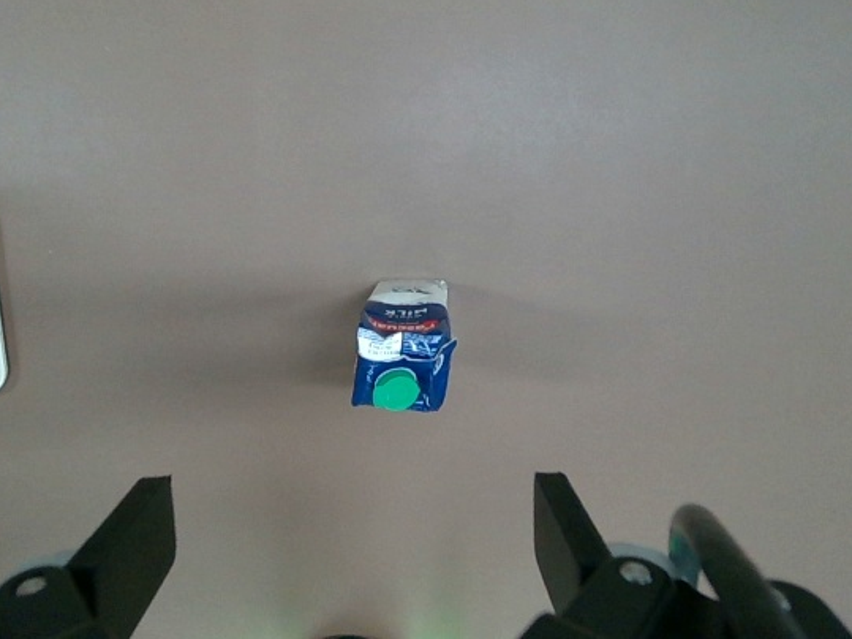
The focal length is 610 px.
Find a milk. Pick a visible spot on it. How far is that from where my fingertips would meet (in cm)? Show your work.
Where the fingertips would meet: at (354, 484), depth ~ 16.4 cm
Milk: at (405, 345), depth ~ 44.7 cm
Forward = object depth - fingertip depth = 44.7 - 16.4 = 28.3 cm
Right of the fingertips ~ 1.9 cm
Down from the fingertips ~ 0.1 cm
Total distance = sqrt(forward**2 + right**2 + down**2) = sqrt(28.3**2 + 1.9**2 + 0.1**2) = 28.4 cm
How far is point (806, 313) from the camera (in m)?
0.629
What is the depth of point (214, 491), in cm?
68.4
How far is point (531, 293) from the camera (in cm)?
63.9
